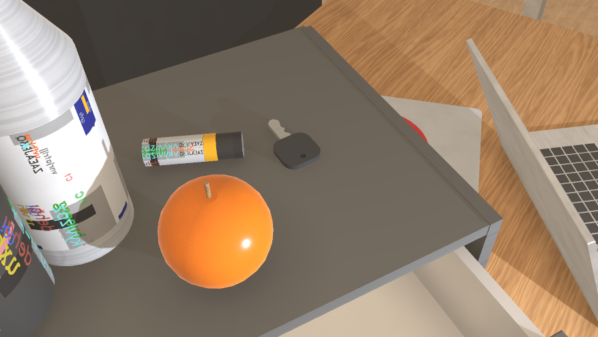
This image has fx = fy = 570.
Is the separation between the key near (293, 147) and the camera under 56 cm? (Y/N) Y
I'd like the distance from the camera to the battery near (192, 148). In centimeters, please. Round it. 37
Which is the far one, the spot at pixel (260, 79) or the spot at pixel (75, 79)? spot at pixel (260, 79)
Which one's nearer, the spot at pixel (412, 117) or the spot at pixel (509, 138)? spot at pixel (509, 138)
